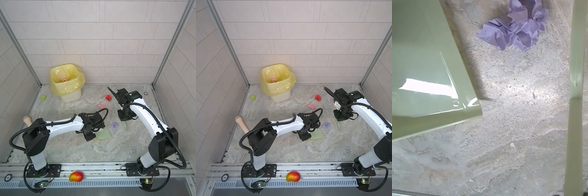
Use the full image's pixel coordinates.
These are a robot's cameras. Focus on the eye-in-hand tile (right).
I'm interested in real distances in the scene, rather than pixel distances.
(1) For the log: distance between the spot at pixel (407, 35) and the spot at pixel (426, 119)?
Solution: Somewhere around 9.3 cm.
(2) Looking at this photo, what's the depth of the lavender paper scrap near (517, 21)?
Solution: Looks like 21.6 cm.
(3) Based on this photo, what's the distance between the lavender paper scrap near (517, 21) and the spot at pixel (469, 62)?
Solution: About 7.1 cm.
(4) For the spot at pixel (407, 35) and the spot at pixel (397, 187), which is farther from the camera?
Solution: The spot at pixel (397, 187) is deeper.
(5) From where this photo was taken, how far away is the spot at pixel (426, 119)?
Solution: Approximately 30.5 cm.
